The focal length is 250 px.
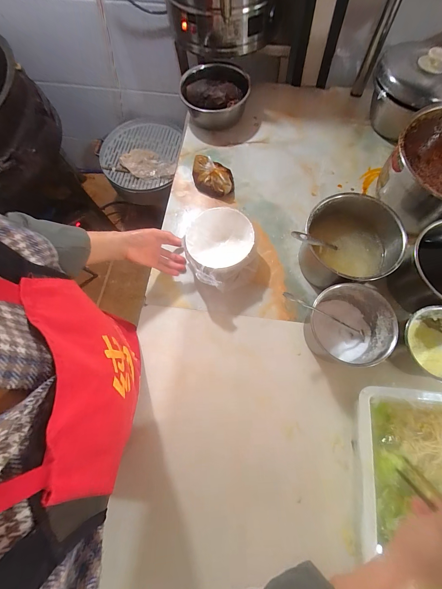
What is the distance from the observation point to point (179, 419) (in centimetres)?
52.3

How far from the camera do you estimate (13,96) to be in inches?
44.46

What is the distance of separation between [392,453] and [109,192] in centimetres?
209.5

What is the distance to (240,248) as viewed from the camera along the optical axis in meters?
0.56

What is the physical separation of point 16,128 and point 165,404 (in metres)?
1.36

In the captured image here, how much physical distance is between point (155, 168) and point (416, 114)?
1.05 m

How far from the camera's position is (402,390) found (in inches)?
16.31

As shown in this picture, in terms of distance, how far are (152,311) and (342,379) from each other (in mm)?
480

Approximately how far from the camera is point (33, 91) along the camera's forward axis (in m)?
1.13

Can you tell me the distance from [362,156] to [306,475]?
85.1cm

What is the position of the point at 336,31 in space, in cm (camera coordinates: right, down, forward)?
(33.5, -75.1, 70.0)

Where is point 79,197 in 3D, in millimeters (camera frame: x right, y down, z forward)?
(-692, -476, 1286)

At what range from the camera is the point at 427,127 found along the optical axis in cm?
58.5

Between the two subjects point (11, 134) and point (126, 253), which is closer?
point (126, 253)

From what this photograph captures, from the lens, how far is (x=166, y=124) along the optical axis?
136.2cm

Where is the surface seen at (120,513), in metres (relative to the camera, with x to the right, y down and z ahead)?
(-0.186, 0.417, 0.469)

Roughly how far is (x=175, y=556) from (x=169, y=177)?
4.411ft

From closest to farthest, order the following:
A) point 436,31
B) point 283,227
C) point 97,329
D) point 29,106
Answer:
point 97,329
point 283,227
point 436,31
point 29,106

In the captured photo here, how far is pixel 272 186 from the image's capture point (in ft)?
2.34

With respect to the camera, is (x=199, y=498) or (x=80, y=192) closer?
(x=199, y=498)

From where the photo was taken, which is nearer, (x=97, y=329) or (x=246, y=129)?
(x=97, y=329)

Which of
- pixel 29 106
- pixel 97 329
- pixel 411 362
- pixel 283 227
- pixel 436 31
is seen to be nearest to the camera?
pixel 97 329

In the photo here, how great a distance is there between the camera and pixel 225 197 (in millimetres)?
697
